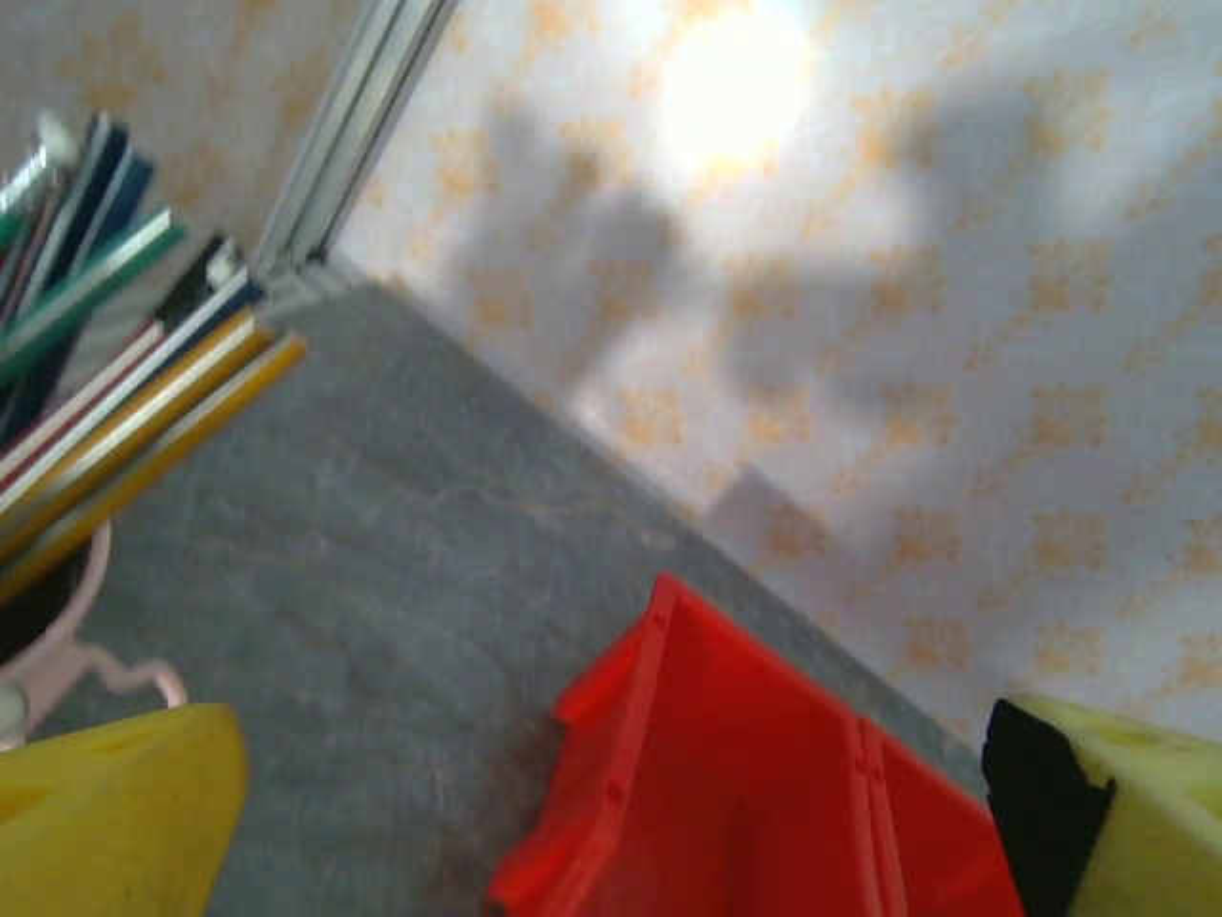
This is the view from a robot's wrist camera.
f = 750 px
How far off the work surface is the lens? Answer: 25.7 cm
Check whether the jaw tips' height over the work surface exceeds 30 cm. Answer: no
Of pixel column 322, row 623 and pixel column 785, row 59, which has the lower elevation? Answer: pixel column 322, row 623
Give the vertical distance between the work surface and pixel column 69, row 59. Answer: 10.1 cm
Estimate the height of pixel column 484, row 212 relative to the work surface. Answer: 8.1 cm
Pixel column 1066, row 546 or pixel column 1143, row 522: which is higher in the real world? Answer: pixel column 1143, row 522
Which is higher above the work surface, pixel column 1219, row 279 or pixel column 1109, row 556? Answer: pixel column 1219, row 279
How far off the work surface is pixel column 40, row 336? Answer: 13.9 cm
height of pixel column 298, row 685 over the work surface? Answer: 0.0 cm
